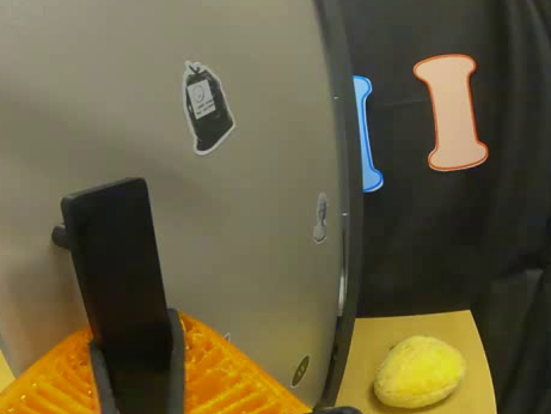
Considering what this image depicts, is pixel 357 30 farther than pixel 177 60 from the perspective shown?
Yes

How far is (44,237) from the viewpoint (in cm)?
10.9

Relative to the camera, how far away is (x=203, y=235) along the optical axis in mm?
196

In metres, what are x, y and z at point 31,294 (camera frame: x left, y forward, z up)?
(0.076, 0.104, -0.036)

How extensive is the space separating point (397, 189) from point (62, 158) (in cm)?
91.3

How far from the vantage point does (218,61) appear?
0.196 meters

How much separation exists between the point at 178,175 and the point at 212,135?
0.114ft

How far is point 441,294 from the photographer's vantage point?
3.283ft

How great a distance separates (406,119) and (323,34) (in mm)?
619

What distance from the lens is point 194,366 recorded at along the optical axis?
0.103 meters

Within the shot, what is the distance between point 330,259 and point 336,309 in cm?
9.0

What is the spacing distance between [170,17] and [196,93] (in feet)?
0.152

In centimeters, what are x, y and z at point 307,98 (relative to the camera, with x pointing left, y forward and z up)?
(-3.0, 30.4, 9.8)

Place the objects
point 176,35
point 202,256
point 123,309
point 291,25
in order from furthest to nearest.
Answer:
1. point 291,25
2. point 202,256
3. point 176,35
4. point 123,309

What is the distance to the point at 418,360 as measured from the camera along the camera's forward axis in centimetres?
61.9

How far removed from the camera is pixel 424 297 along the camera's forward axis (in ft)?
3.314

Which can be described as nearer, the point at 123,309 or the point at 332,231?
the point at 123,309

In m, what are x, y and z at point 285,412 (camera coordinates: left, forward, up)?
(-0.007, 0.085, -0.058)

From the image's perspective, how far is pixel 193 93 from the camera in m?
0.180

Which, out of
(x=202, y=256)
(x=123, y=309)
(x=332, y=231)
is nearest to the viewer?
(x=123, y=309)

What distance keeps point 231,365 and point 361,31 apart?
92.8 cm

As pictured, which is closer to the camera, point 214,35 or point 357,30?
point 214,35

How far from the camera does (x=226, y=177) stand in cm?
20.9
